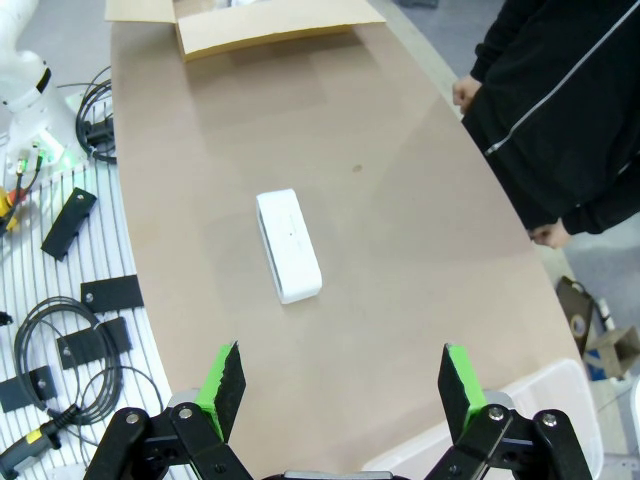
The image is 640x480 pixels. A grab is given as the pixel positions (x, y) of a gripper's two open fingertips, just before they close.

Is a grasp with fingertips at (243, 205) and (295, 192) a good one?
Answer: No

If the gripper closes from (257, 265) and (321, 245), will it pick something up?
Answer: Yes

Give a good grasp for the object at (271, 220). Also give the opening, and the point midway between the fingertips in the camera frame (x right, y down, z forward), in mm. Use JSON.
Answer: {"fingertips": [[261, 254], [313, 240]], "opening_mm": 67, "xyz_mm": [-40, 0, 449]}

